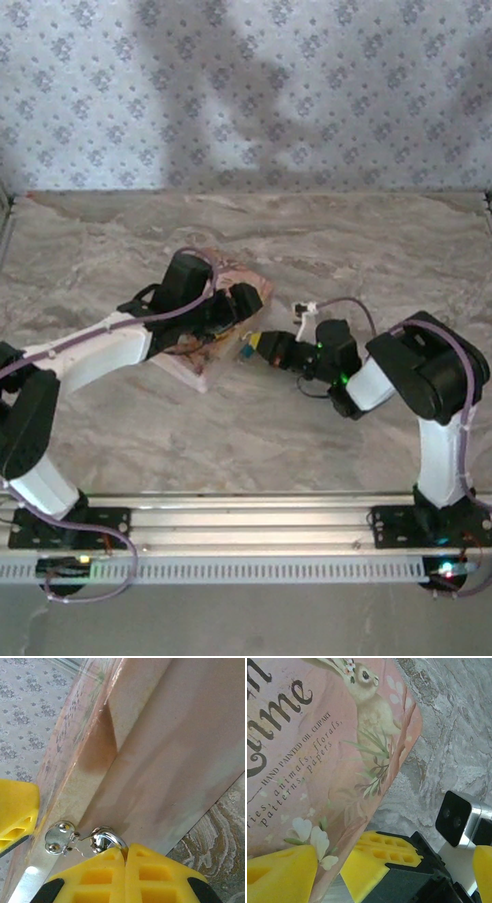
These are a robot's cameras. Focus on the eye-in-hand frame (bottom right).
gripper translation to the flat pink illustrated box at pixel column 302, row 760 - left by 43 millimeters / up by 40 millimeters / forward by 19 millimeters
